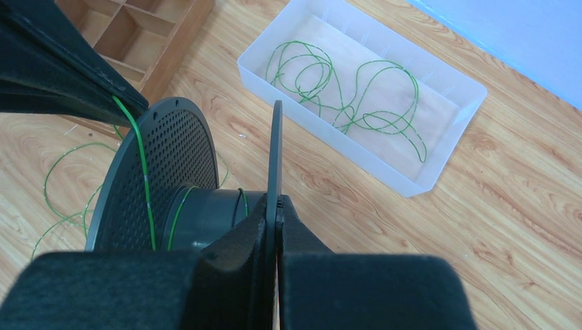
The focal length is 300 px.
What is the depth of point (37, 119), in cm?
40.8
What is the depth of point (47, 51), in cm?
10.1
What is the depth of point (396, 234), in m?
0.39
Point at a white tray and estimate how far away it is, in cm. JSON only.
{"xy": [403, 154], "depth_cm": 41.5}
